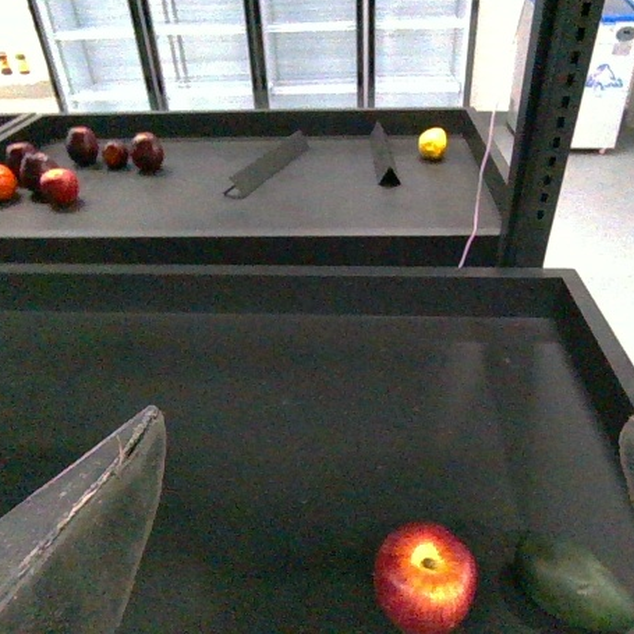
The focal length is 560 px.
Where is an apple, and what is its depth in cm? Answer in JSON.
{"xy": [425, 570], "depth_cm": 42.8}
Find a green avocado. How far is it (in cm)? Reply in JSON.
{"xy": [562, 577], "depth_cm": 43.7}
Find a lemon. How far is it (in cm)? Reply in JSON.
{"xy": [432, 142], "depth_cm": 130.9}
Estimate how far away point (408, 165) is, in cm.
130.3
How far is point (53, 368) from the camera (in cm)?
72.0
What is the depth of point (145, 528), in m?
0.09
